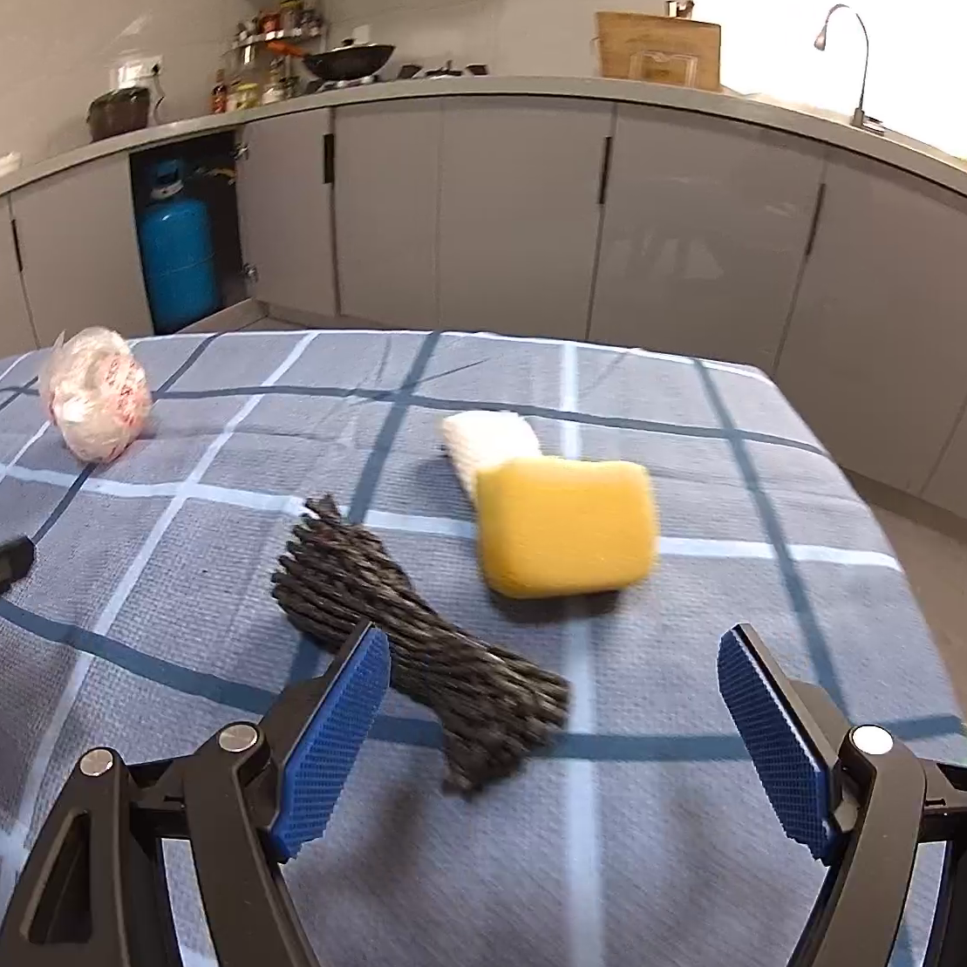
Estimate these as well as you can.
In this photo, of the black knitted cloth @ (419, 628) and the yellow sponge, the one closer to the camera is the black knitted cloth.
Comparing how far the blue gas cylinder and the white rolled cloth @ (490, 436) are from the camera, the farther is the blue gas cylinder.
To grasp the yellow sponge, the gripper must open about 2.9 in.
